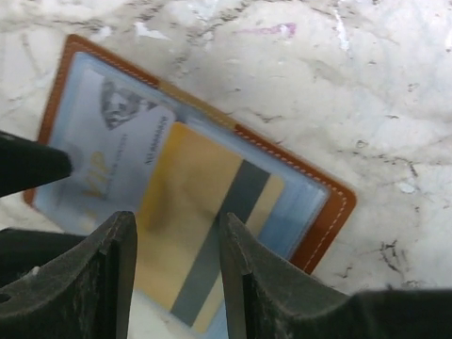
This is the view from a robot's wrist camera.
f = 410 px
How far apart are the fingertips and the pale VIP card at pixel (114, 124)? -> ~7.1 cm
